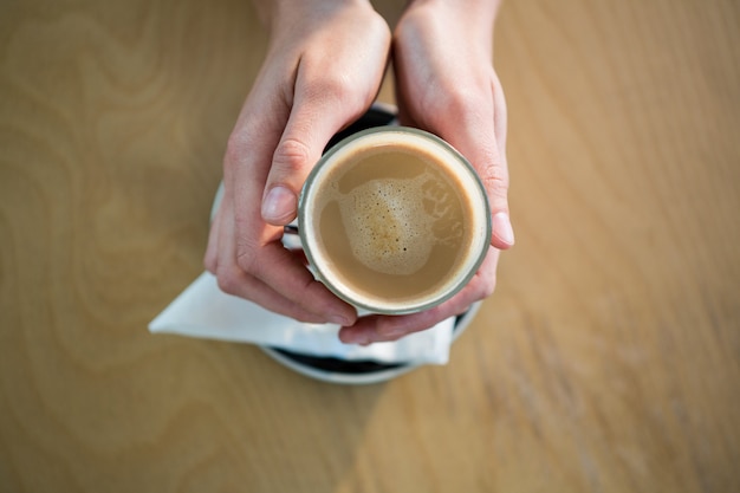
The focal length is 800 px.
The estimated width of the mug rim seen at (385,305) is 80 millimetres.
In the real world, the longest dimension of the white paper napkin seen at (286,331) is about 160 millimetres.
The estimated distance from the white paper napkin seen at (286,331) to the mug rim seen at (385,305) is 111 millimetres.
